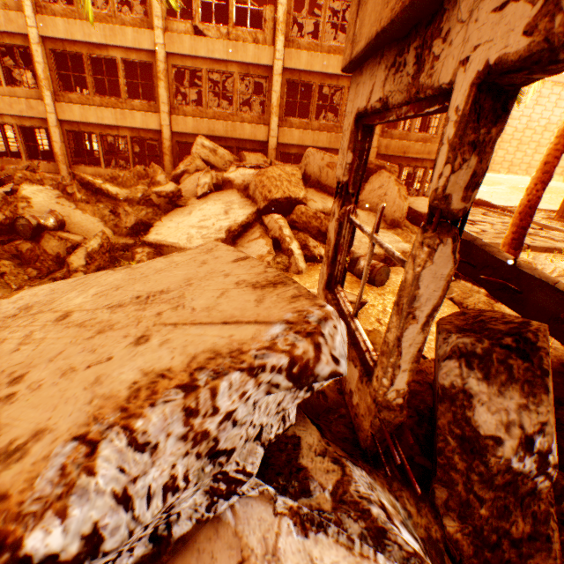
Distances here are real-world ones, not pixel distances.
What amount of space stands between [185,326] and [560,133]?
1187cm

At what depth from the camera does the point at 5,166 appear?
13195 mm

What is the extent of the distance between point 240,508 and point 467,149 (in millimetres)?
1642

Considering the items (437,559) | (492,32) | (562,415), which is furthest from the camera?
(562,415)

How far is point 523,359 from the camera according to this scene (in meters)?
1.59

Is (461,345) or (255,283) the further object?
(461,345)

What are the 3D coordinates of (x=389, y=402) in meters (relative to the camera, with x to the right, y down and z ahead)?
(0.63, 0.70, 1.64)

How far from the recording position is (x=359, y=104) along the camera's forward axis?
224 centimetres

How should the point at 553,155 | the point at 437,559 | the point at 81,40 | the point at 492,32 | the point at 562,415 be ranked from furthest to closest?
1. the point at 81,40
2. the point at 553,155
3. the point at 562,415
4. the point at 437,559
5. the point at 492,32

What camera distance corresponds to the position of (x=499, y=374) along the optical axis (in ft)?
5.22

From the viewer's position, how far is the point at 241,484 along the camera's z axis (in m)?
1.08

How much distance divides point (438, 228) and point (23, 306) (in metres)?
2.56

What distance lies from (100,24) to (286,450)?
16920mm

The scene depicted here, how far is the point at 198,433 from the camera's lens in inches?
35.2

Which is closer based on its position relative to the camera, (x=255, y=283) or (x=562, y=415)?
(x=255, y=283)

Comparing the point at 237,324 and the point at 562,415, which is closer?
the point at 237,324

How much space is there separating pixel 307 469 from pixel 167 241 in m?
7.10

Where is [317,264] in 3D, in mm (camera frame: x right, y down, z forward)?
(866, -417, 6844)

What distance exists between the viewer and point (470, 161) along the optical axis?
1.12 meters

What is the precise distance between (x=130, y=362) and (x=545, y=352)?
85.1 inches

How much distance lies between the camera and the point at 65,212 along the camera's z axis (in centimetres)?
773

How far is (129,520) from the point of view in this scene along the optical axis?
2.51ft

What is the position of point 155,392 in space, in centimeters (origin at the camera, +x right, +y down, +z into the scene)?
(-41, 36, 91)
